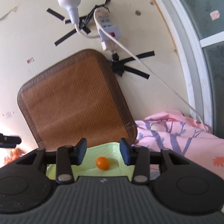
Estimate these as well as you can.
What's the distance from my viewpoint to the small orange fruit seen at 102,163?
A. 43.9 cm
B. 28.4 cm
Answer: B
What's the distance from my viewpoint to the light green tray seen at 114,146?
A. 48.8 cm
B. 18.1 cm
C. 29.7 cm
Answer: C
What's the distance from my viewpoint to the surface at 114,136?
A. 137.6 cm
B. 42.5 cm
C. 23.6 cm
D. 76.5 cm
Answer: B
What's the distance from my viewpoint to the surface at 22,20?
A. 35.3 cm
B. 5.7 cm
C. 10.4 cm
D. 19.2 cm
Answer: A
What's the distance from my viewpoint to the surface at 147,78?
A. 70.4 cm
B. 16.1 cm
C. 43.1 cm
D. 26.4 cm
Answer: C
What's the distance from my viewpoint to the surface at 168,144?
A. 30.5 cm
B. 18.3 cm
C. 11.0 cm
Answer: A
